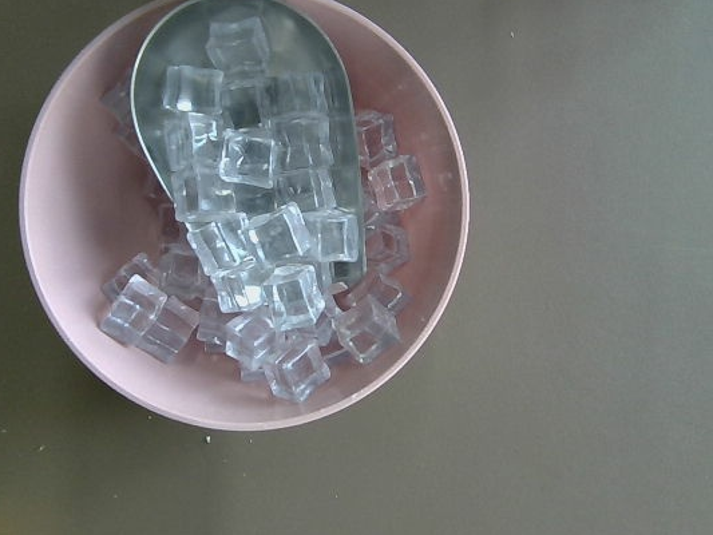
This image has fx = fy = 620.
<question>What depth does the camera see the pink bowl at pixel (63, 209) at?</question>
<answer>roughly 28.9 cm</answer>
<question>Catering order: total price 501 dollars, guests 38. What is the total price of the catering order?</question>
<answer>The total price is 501 dollars.</answer>
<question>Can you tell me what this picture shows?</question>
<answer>A pink bowl holds clear ice-like cubes and a grey scoop filled with more of them, all on a plain greyish-brown surface.</answer>
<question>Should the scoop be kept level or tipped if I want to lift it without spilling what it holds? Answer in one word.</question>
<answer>Level</answer>
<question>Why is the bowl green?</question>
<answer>It's actually pink.</answer>
